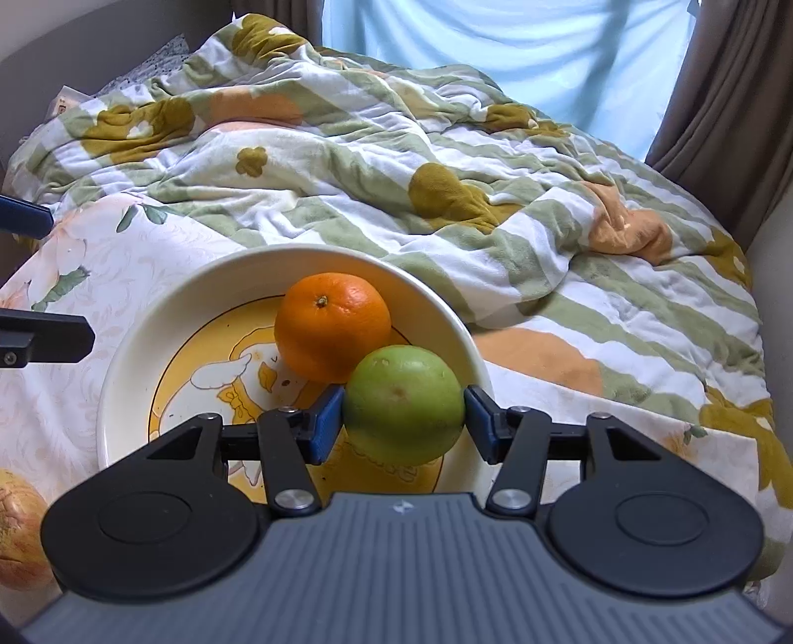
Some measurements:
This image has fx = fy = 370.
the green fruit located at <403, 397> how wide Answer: ~0.041 m
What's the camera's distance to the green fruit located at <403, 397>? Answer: ~0.116 m
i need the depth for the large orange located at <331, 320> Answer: ~0.163 m
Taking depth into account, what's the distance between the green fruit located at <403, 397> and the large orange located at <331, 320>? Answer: ~0.061 m
